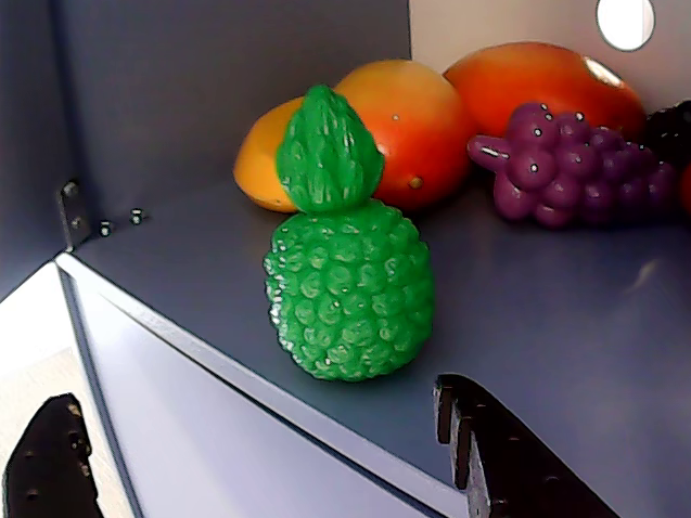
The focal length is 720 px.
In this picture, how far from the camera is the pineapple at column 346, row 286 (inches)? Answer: 7 in
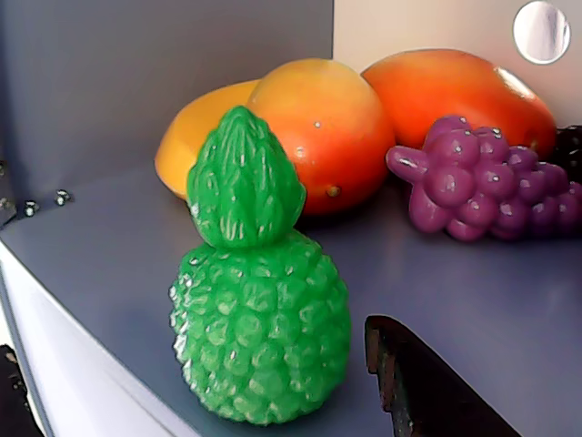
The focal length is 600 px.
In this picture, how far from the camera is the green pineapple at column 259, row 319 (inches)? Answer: 5 in
